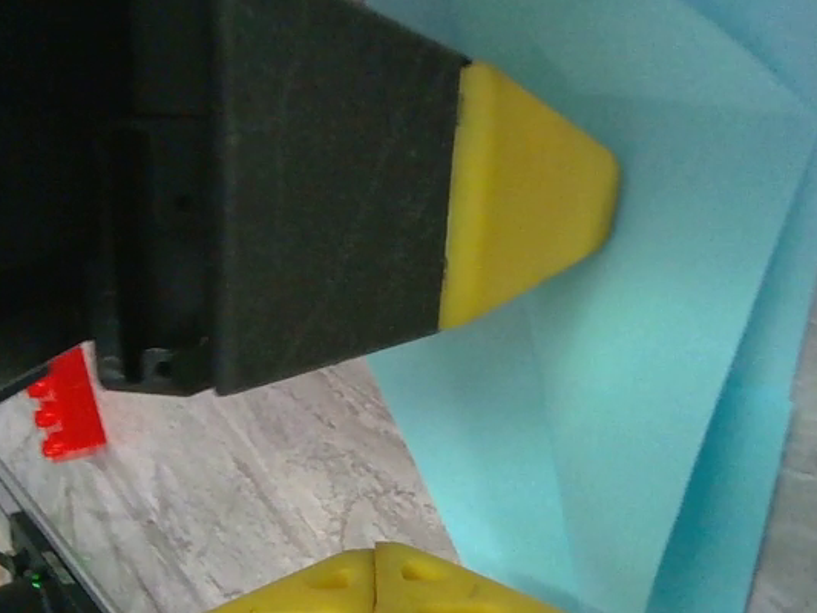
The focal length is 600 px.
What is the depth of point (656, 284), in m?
0.101
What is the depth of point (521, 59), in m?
0.113
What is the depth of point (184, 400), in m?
0.234
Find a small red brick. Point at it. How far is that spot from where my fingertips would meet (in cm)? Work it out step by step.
Where the fingertips would meet: pixel (375, 576), depth ≈ 9.3 cm
Small red brick: pixel (69, 413), depth ≈ 29.7 cm
Forward = object depth - fingertip depth = 29.7 - 9.3 = 20.4 cm
Right of the fingertips ≈ -15.0 cm
Down from the fingertips ≈ -0.4 cm
Total distance = √(forward² + right² + down²) = √(20.4² + (-15.0)² + (-0.4)²) = 25.3 cm
